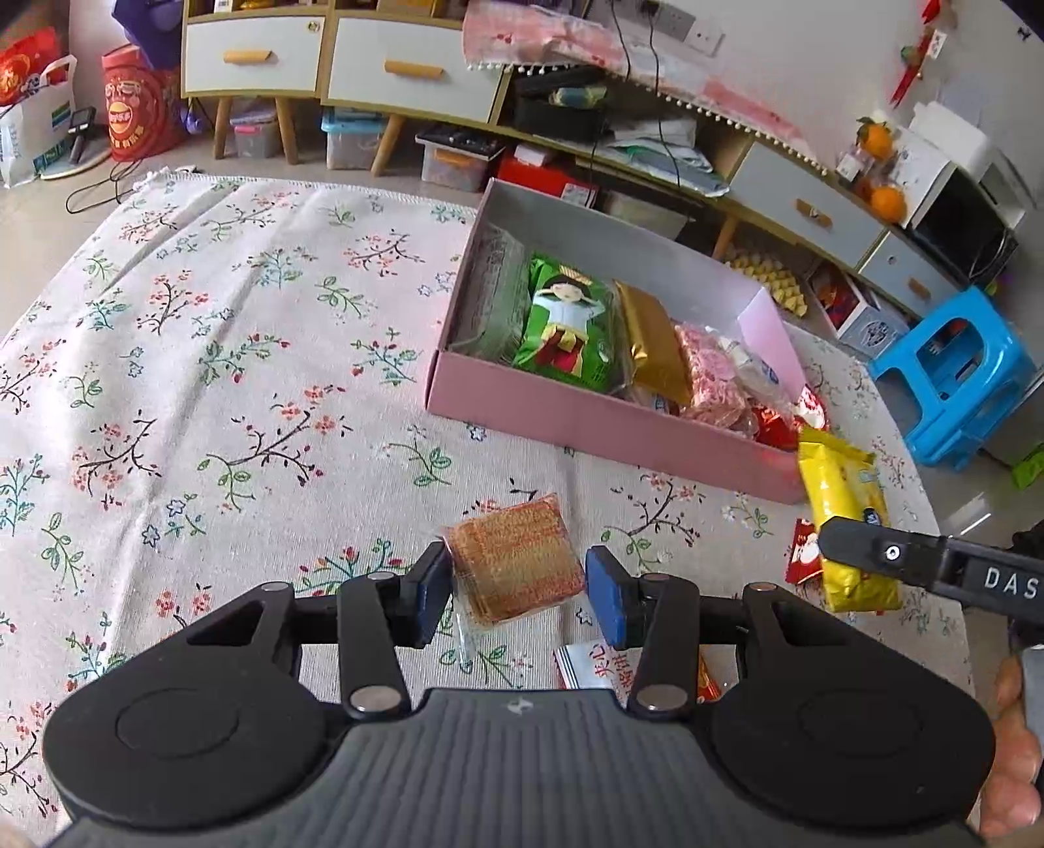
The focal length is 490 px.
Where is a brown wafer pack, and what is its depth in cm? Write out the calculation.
Location: (516, 563)
Opposite edges: (456, 580), (569, 543)
Size in pixels = sqrt((569 - 456)**2 + (580 - 543)**2) = 119 px
Physical size ~ 3.7 cm
Depth = focal length * physical size / size in pixels = 490 * 3.7 / 119 = 15.2 cm
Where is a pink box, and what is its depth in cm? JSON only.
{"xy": [494, 396], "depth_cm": 23.1}
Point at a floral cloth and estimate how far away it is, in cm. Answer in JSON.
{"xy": [215, 422], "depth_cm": 20.6}
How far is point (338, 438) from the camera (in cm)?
22.2
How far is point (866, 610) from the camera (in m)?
0.16
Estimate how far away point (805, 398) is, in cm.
29.4
